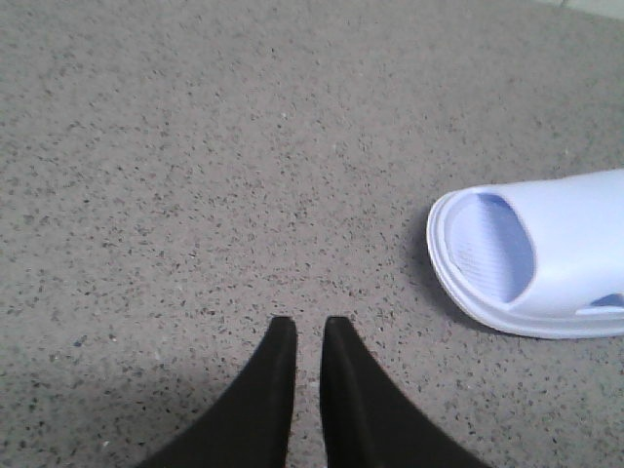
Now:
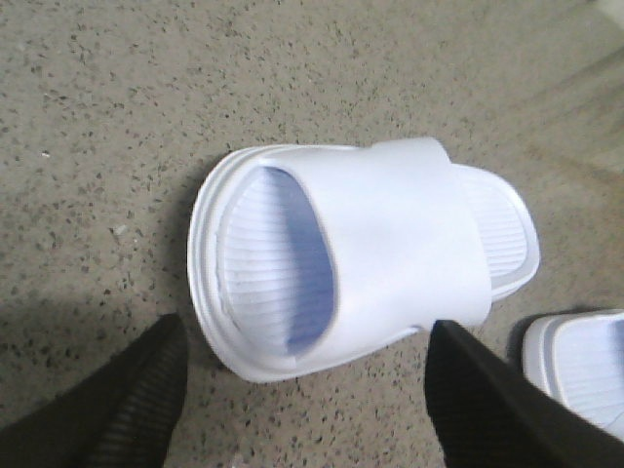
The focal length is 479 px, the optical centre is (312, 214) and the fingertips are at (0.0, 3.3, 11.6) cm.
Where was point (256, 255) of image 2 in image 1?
[474, 246]
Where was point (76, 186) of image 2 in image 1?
[362, 210]
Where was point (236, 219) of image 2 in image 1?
[458, 223]
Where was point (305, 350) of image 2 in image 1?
[515, 299]
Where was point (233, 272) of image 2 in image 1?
[457, 249]
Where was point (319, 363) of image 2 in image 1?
[527, 310]
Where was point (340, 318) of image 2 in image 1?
[539, 275]
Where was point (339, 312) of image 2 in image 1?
[538, 271]
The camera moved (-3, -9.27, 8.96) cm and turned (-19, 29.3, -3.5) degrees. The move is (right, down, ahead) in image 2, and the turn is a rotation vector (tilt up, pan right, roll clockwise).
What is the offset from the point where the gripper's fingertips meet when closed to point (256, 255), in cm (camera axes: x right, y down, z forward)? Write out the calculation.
In image 1: (474, 246)
Lens distortion: small
With the camera's turn undone = (474, 246) rotated by (19, -29.3, 3.5) degrees = (224, 85)
Disparity in y = 85 - 255 = -170 px
Pixels from centre = 85 - 214 = -129 px
Depth = (focal length * move down - pixels from centre * move ahead) / disparity = (479 * (-9.27) - (-129) * 8.96) / (-170) = (-4440.33 - (-1155.84)) / (-170) = -3284.49 / (-170) = 19.3 cm
Right of the camera = (x - centre x) * depth / focal length = (256 - 312) * 19.3 / 479 = -2.3 cm
Down from the camera = (y - centre y) * depth / focal length = (255 - 214) * 19.3 / 479 = 1.7 cm
Offset = (right, down, depth) - fingertips = (-2.3, 1.7, 19.3) - (0.0, 3.3, 11.6) = (-2.3, -1.6, 7.7) cm
Is that point where the fingertips would close? no
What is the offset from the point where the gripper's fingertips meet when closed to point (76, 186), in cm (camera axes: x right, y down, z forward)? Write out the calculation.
In image 1: (362, 210)
Lens distortion: small
With the camera's turn undone = (362, 210) rotated by (19, -29.3, 3.5) degrees = (104, 28)
Disparity in y = 28 - 186 = -158 px
Pixels from centre = 28 - 214 = -186 px
Depth = (focal length * move down - pixels from centre * move ahead) / disparity = (479 * (-9.27) - (-186) * 8.96) / (-158) = (-4440.33 - (-1666.56)) / (-158) = -2773.77 / (-158) = 17.6 cm
Right of the camera = (x - centre x) * depth / focal length = (76 - 312) * 17.6 / 479 = -8.7 cm
Down from the camera = (y - centre y) * depth / focal length = (186 - 214) * 17.6 / 479 = -1.0 cm
Offset = (right, down, depth) - fingertips = (-8.7, -1.0, 17.6) - (0.0, 3.3, 11.6) = (-8.7, -4.3, 6.0) cm
Is that point where the fingertips would close? no
